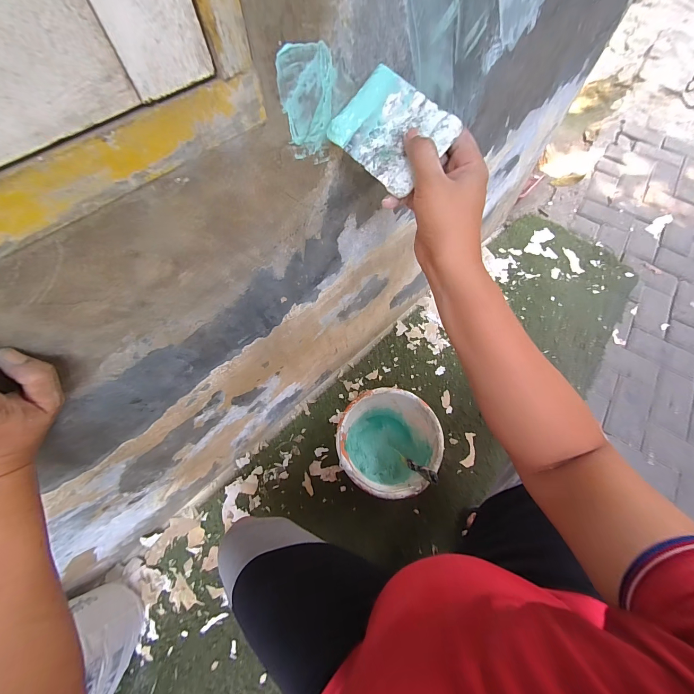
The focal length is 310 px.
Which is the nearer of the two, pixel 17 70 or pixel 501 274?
pixel 17 70

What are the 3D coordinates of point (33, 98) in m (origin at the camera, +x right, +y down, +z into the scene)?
(-0.176, -0.139, 0.172)

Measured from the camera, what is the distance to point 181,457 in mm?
614

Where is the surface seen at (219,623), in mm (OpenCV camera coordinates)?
(-309, 670, 743)

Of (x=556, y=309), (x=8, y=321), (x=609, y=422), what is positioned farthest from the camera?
(x=556, y=309)

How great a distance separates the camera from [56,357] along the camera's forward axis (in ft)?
0.946

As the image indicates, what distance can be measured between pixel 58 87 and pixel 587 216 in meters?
1.695

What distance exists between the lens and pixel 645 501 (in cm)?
25.7

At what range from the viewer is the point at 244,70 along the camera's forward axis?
0.233m

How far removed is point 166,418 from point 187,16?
468 mm

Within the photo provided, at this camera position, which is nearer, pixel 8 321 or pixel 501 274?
pixel 8 321

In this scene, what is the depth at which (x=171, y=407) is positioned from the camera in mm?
474

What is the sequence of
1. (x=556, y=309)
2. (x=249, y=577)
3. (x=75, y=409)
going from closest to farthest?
1. (x=75, y=409)
2. (x=249, y=577)
3. (x=556, y=309)

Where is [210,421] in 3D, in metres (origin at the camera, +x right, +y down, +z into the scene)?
(-0.267, 0.146, 0.602)

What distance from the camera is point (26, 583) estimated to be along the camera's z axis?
0.857ft

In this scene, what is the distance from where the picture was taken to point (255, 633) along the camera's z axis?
1.738ft

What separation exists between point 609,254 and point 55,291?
1618 mm

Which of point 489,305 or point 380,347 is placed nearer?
point 489,305

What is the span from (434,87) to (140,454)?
0.690m

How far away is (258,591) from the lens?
1.787ft

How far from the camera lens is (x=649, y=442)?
912 mm

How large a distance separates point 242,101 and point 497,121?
55.2cm

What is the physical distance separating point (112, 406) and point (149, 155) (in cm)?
30.5
